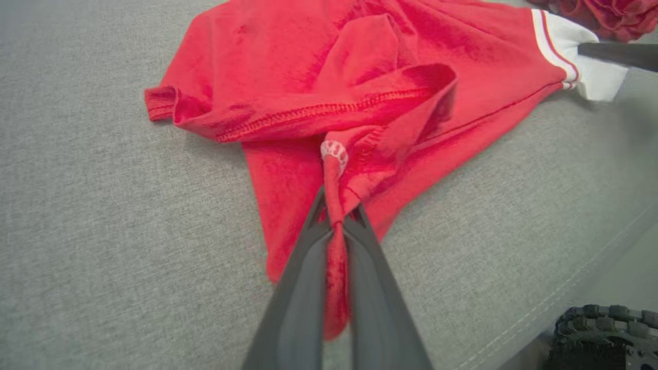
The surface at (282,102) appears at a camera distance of 125 millimeters.
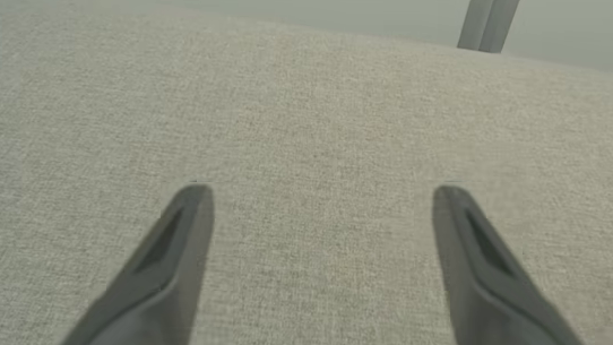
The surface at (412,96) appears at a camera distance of 364 millimeters.
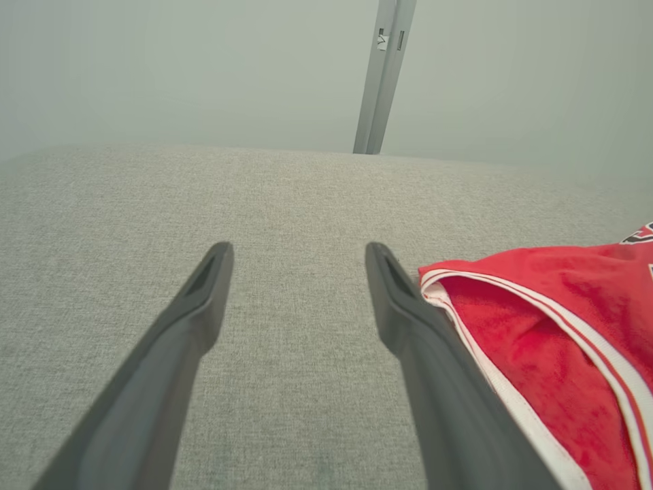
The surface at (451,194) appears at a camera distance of 377 millimeters.
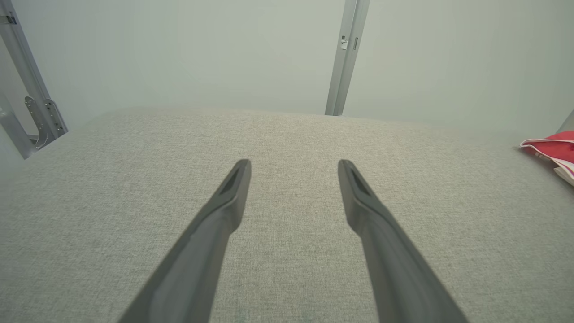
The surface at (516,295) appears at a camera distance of 182 millimeters.
